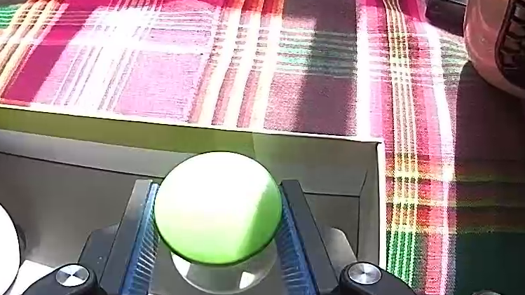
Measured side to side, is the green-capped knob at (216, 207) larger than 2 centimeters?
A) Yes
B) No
A) Yes

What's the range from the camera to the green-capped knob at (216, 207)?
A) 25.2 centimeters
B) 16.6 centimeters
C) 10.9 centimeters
C) 10.9 centimeters

